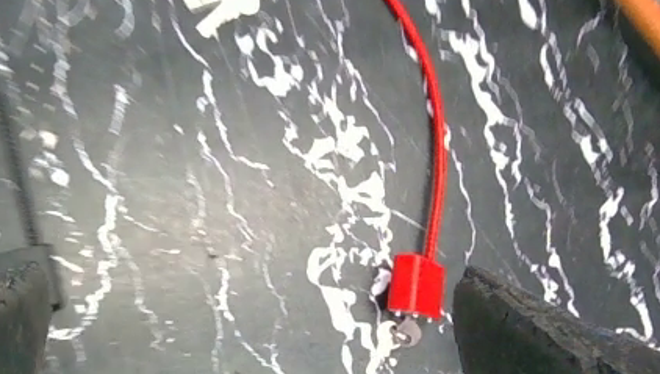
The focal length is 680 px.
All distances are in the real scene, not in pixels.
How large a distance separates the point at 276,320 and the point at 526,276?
157 mm

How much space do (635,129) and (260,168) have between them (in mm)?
258

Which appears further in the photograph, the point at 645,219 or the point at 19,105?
the point at 645,219

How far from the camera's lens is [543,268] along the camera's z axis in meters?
0.42

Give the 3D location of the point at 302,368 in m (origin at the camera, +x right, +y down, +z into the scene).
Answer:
(-0.015, 0.097, 0.362)

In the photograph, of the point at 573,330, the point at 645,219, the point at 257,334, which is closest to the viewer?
the point at 573,330

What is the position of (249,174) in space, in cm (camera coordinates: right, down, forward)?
(-4.6, -0.7, 37.7)

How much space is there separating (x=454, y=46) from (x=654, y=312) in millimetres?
208

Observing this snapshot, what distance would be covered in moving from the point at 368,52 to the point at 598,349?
1.101 ft

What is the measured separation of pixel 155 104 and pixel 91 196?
0.205ft

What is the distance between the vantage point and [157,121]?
367mm

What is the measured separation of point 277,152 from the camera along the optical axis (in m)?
0.39

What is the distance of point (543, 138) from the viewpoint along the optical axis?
1.458ft

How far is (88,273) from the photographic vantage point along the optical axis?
337mm

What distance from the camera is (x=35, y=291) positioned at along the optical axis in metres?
0.14

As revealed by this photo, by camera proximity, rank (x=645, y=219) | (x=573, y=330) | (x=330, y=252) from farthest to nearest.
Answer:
(x=645, y=219)
(x=330, y=252)
(x=573, y=330)

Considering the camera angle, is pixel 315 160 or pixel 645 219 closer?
pixel 315 160

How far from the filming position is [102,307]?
336 mm

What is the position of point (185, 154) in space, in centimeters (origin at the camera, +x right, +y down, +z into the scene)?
(-8.0, -1.8, 36.8)

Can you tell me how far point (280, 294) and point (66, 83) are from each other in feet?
0.54

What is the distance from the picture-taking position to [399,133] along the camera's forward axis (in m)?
0.41

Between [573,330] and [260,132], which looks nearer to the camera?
[573,330]

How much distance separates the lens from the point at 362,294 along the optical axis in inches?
15.02
